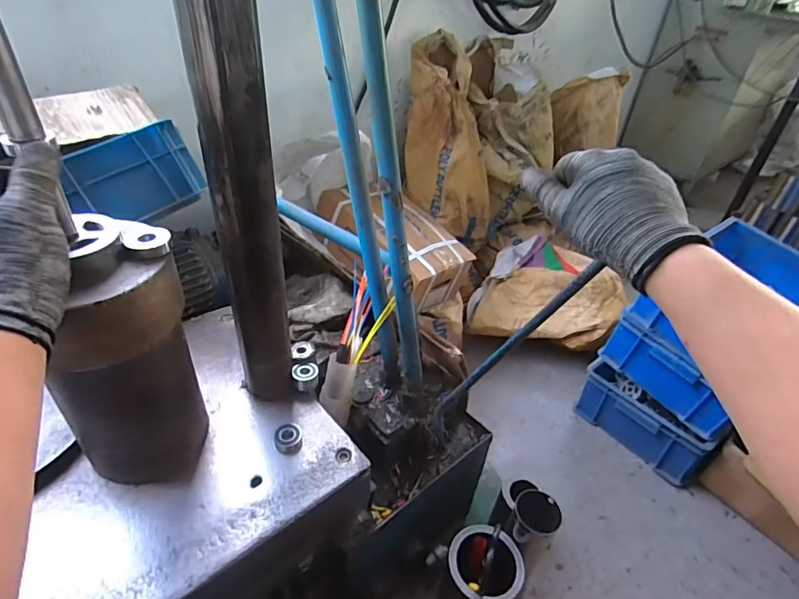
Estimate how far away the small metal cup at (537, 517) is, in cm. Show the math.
Edges: (529, 489), (529, 541)
Real span ≈ 8.7 cm
Span in the image = 541 - 489 = 52 px
Focal length ≈ 470 px
Distance from the camera = focal length * real span / span in the image = 470 * 8.7 / 52 = 78.6 cm
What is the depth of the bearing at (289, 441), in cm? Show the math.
Edges: (288, 423), (288, 455)
Real span ≈ 3.9 cm
Span in the image = 455 - 423 = 32 px
Distance from the camera = focal length * real span / span in the image = 470 * 3.9 / 32 = 57.3 cm
